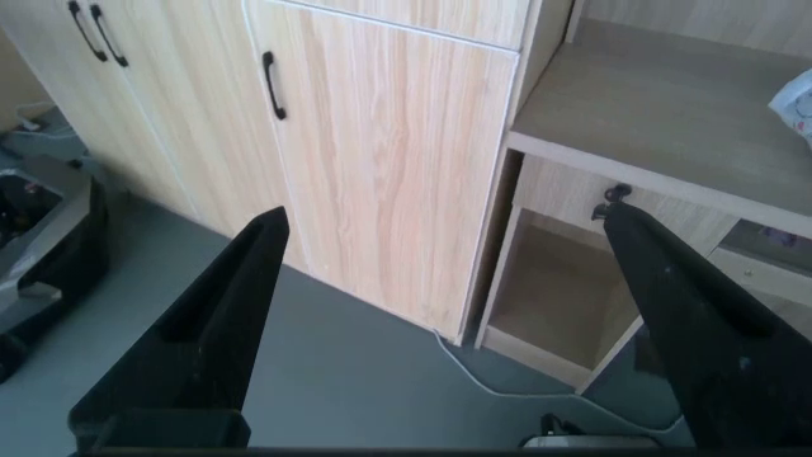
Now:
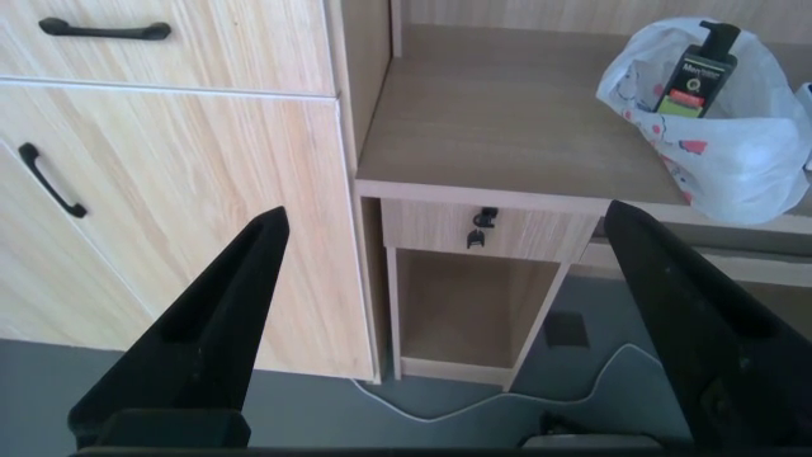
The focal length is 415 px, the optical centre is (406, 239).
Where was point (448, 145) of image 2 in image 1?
[599, 123]
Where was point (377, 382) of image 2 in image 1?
[457, 344]
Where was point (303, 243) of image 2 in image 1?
[444, 180]
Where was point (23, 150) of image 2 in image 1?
[265, 56]
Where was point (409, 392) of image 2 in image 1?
[484, 362]
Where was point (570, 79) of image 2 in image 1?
[741, 91]
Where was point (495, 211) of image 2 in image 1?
[630, 189]
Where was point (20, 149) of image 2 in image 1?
[263, 55]
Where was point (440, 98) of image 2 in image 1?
[601, 83]
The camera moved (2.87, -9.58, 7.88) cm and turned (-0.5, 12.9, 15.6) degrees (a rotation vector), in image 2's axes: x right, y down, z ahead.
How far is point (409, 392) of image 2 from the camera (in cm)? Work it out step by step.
Same point in image 1: (484, 362)
Lens distortion: small
With the camera's turn undone = (484, 362) rotated by (0.5, -12.9, -15.6) degrees = (419, 343)
Parallax in y = 343 − 392 = -49 px
Pixels from centre = 343 − 239 = 104 px
Depth = (focal length × move down − pixels from centre × move ahead) / parallax = (415 × (-9.58) − 104 × 7.88) / (-49) = (-3975.7 − 819.52) / (-49) = -4795.22 / (-49) = 97.9 cm
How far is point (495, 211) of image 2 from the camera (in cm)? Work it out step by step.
Same point in image 1: (630, 189)
Lens distortion: small
With the camera's turn undone = (630, 189) rotated by (0.5, -12.9, -15.6) degrees = (502, 148)
Parallax in y = 148 − 211 = -63 px
Pixels from centre = 148 − 239 = -91 px
Depth = (focal length × move down − pixels from centre × move ahead) / parallax = (415 × (-9.58) − (-91) × 7.88) / (-63) = (-3975.7 − (-717.08)) / (-63) = -3258.62 / (-63) = 51.7 cm
